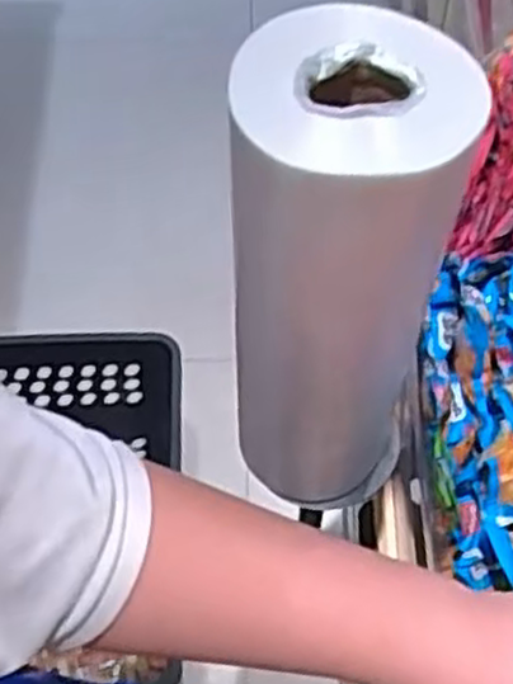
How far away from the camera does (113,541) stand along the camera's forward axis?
37.5 centimetres

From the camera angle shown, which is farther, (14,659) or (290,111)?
(14,659)

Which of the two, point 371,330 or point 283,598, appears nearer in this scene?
point 283,598

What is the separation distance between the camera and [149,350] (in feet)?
3.87

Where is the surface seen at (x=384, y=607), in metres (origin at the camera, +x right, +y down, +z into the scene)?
(0.055, 0.114, 0.408)

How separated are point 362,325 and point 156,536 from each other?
139 mm

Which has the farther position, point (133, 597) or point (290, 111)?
point (133, 597)

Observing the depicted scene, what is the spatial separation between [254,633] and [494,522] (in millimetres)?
210

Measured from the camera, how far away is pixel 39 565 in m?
0.37

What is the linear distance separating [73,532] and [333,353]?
0.16 m

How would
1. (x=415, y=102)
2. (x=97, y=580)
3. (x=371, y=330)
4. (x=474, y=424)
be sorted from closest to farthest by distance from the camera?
(x=415, y=102) → (x=97, y=580) → (x=371, y=330) → (x=474, y=424)

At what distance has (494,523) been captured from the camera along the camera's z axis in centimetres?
55.3

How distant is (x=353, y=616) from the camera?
40.4 centimetres

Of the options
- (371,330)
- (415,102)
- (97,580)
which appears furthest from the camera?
(371,330)

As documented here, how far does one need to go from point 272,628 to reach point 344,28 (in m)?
0.24

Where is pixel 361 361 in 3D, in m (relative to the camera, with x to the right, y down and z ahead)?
(0.052, 0.009, 0.468)

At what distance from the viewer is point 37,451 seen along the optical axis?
36.0 centimetres

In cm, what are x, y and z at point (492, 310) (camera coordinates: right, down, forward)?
(16.4, -2.2, 65.9)

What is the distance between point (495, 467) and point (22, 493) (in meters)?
0.30

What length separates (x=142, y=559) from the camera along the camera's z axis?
38.2cm

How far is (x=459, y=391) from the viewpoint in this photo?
2.016ft

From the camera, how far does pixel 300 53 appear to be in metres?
0.35

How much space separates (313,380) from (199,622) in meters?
0.14
